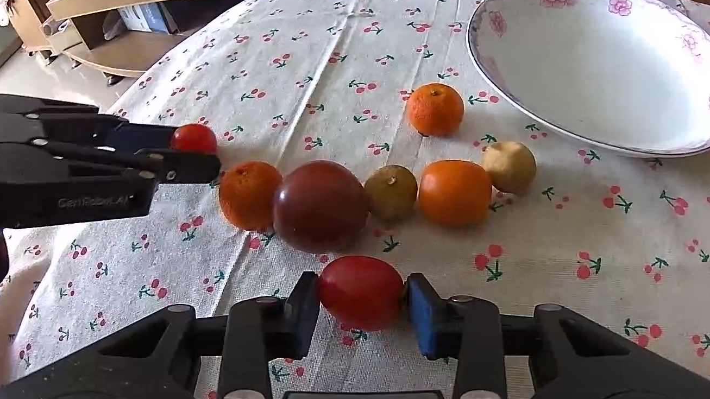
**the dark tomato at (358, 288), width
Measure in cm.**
roughly 2.8 centimeters

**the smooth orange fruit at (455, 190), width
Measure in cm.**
roughly 3.2 centimeters

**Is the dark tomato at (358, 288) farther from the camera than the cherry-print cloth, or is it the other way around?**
the cherry-print cloth

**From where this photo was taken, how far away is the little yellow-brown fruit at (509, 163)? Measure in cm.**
roughly 17.8 centimeters

